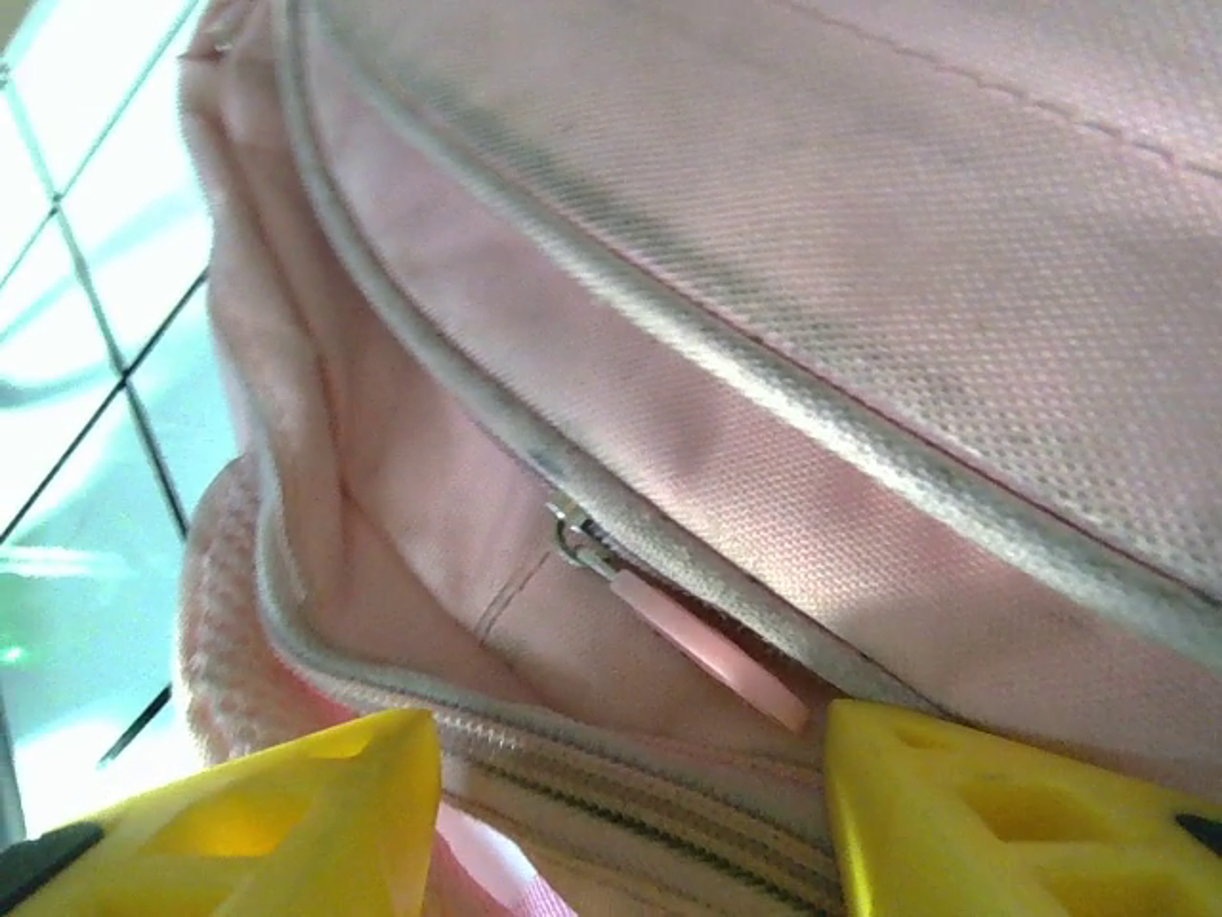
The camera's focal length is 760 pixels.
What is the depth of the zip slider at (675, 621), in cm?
10.1
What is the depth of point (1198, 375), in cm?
6.1
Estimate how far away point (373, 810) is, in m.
0.07
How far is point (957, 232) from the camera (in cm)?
7.1
